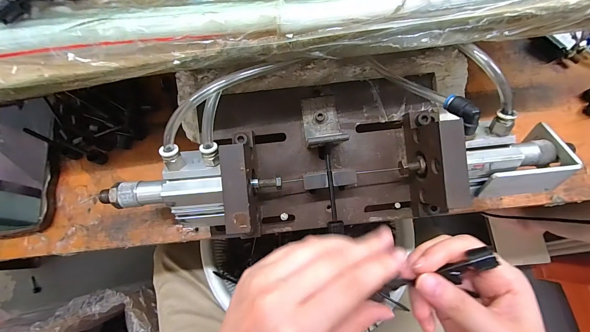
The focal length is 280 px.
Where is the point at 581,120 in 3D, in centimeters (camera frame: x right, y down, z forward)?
(34.8, -5.6, 33.4)

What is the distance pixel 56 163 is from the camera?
32.9cm

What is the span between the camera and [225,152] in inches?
8.69

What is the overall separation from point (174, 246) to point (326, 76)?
380 mm

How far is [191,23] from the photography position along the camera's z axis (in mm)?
198

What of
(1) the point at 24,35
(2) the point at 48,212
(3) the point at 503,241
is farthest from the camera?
(3) the point at 503,241

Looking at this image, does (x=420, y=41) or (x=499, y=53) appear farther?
(x=499, y=53)

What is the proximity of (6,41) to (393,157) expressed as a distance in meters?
0.330

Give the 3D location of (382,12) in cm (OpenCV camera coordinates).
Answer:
(6.3, -11.0, 20.0)

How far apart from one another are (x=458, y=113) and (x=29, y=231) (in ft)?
1.475

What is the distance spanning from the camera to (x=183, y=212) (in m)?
0.248

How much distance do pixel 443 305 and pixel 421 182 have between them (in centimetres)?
11.3

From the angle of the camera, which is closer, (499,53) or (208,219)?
(208,219)

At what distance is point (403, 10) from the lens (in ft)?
0.658

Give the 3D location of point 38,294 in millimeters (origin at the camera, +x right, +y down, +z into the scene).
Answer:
(-864, 433, 954)

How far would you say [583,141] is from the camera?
32.9cm

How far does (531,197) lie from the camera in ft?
1.017

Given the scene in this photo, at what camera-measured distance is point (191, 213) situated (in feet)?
0.828

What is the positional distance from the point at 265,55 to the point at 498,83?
0.609ft

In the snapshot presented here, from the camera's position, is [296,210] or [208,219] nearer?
[208,219]

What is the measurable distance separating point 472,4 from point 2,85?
1.151ft

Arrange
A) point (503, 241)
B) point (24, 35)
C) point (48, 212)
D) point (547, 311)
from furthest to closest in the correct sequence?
point (547, 311) → point (503, 241) → point (48, 212) → point (24, 35)

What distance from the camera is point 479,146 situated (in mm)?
232
